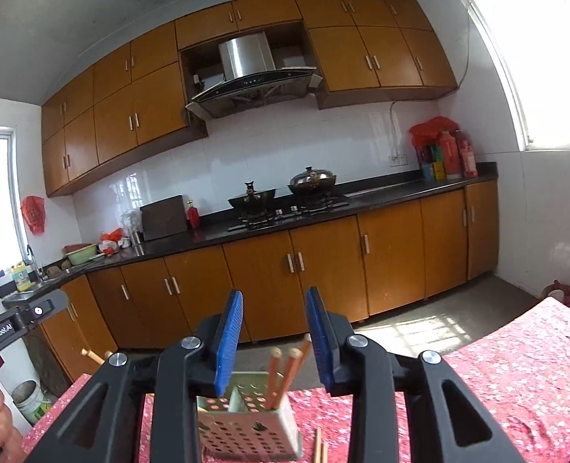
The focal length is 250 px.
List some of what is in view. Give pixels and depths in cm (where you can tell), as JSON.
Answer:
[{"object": "red floral tablecloth", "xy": [516, 382]}, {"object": "white bucket", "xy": [31, 402]}, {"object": "perforated metal utensil holder", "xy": [249, 424], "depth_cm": 20.2}]

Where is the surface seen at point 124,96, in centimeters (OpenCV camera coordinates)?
(-116.5, -99.6, 132.9)

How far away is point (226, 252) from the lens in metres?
1.34

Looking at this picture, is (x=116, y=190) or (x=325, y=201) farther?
(x=116, y=190)

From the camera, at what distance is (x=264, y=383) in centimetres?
24.8

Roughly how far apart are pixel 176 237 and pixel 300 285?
93.9 centimetres

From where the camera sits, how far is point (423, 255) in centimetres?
135.5

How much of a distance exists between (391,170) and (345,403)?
1.84 meters

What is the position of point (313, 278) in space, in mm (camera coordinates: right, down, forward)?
(160, 261, 1374)

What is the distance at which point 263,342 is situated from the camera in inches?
59.13

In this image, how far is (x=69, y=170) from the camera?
142.4 centimetres

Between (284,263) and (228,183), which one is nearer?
(284,263)

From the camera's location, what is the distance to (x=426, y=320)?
4.223 feet

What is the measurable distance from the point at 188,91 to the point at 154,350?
1.89m

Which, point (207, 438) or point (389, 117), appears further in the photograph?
point (389, 117)

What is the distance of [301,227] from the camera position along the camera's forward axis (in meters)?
1.32

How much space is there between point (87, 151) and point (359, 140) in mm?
2157

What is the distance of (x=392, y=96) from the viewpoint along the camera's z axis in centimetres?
155.3
